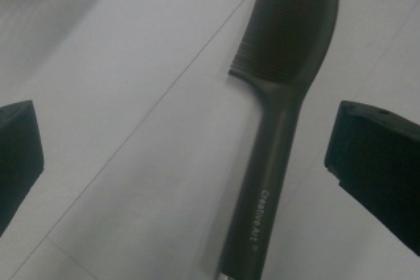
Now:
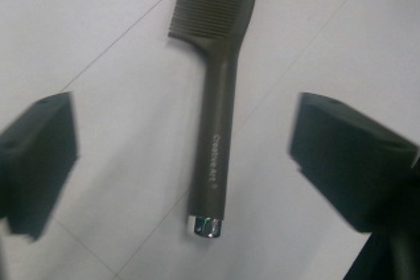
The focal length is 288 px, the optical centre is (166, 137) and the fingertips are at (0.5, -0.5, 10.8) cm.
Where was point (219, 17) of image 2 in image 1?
[285, 61]
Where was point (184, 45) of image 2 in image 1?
[244, 85]
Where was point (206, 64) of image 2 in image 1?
[264, 110]
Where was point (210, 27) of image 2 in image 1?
[274, 70]
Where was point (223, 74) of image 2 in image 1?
[281, 125]
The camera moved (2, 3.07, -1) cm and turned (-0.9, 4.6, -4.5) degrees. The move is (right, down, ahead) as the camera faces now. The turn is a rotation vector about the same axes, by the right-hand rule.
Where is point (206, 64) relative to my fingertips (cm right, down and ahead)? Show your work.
In image 1: (264, 110)
Lens distortion: small
Without the rotation = (264, 110) rotated by (0.9, -4.6, 4.5) degrees = (241, 113)
Disparity in y = 113 - 64 = 49 px
Pixels from centre = 113 - 137 = -24 px
Depth = (focal length * move down - pixels from centre * move ahead) / disparity = (288 * 3.07 - (-24) * (-1)) / 49 = (884.16 - 24) / 49 = 860.16 / 49 = 17.6 cm
Right of the camera = (x - centre x) * depth / focal length = (206 - 166) * 17.6 / 288 = 2.4 cm
Down from the camera = (y - centre y) * depth / focal length = (64 - 137) * 17.6 / 288 = -4.5 cm
Offset = (right, down, depth) - fingertips = (2.4, -4.5, 17.6) - (0.5, -0.5, 10.8) = (1.9, -4.0, 6.8) cm
Would closing now pinch that exact spot? no
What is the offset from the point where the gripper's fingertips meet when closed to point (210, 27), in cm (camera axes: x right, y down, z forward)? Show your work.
In image 1: (274, 70)
Lens distortion: small
Without the rotation = (274, 70) rotated by (0.9, -4.6, 4.5) degrees = (254, 75)
Disparity in y = 75 - 27 = 48 px
Pixels from centre = 75 - 137 = -62 px
Depth = (focal length * move down - pixels from centre * move ahead) / disparity = (288 * 3.07 - (-62) * (-1)) / 48 = (884.16 - 62) / 48 = 822.16 / 48 = 17.1 cm
Right of the camera = (x - centre x) * depth / focal length = (210 - 166) * 17.1 / 288 = 2.6 cm
Down from the camera = (y - centre y) * depth / focal length = (27 - 137) * 17.1 / 288 = -6.5 cm
Offset = (right, down, depth) - fingertips = (2.6, -6.5, 17.1) - (0.5, -0.5, 10.8) = (2.1, -6.0, 6.3) cm
Would closing now pinch that exact spot? no
